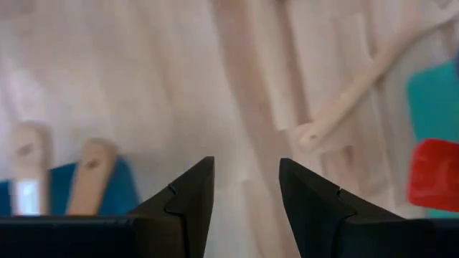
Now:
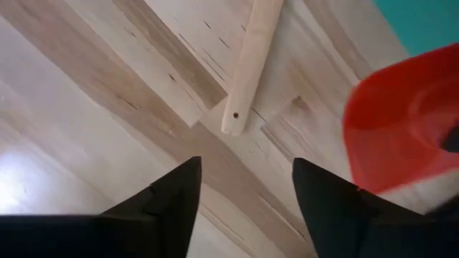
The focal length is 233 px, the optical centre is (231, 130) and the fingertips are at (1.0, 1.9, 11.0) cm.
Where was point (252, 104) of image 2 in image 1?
[325, 136]
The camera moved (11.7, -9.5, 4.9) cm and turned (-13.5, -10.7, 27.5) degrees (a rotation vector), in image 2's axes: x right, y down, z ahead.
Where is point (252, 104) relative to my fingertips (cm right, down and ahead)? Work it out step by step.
Match in image 1: (325, 136)
Lens distortion: small
Corrected for the turn = (325, 136) rotated by (13.5, 10.7, -27.5) degrees = (361, 17)
Shift in x = 361 − 252 = 109 px
Pixels from centre = 361 − 231 = 130 px
Depth = (focal length × move right − pixels from centre × move ahead) / shift = (233 × 11.7 − 130 × 4.9) / 109 = (2726.1 − 637) / 109 = 2089.1 / 109 = 19.2 cm
Right of the camera = (x − centre x) × depth / focal length = (252 − 231) × 19.2 / 233 = 1.7 cm
Down from the camera = (y − centre y) × depth / focal length = (104 − 130) × 19.2 / 233 = -2.1 cm
Offset = (right, down, depth) − fingertips = (1.7, -2.1, 19.2) − (1.0, 1.9, 11.0) = (0.7, -4.0, 8.2) cm
Is that point where the fingertips would close? no
